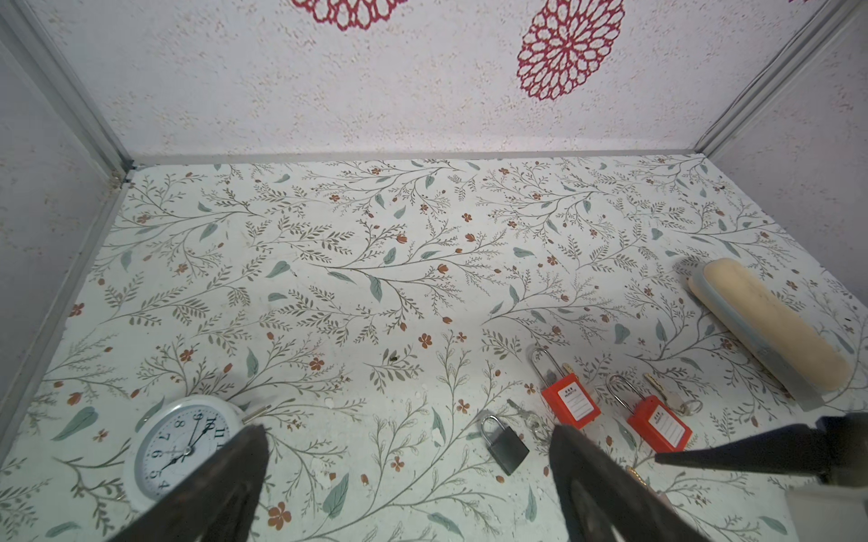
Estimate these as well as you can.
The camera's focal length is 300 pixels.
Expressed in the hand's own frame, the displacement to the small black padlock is 10 centimeters to the right, 20 centimeters down and 13 centimeters forward.
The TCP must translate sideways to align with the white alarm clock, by 19 centimeters to the left.
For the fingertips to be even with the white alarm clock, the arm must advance 11 centimeters.
